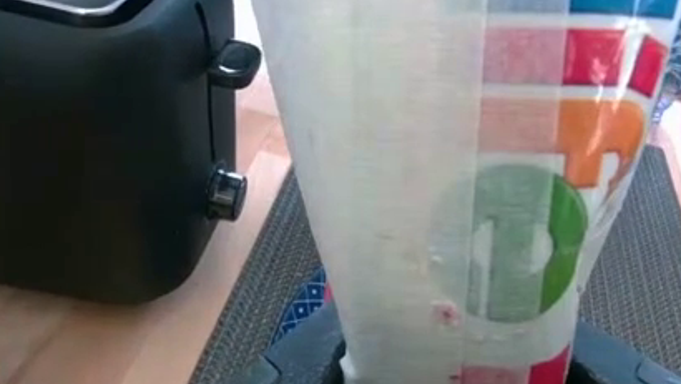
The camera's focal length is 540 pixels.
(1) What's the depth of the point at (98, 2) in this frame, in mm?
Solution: 226mm.
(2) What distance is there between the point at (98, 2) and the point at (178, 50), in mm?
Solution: 34mm.
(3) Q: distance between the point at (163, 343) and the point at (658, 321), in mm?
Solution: 355mm.
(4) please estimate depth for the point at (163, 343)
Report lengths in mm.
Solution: 316mm.
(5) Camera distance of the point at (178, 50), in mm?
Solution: 242mm.
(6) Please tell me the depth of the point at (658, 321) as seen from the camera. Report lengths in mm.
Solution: 390mm.
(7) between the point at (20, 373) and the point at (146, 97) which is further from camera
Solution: The point at (20, 373).
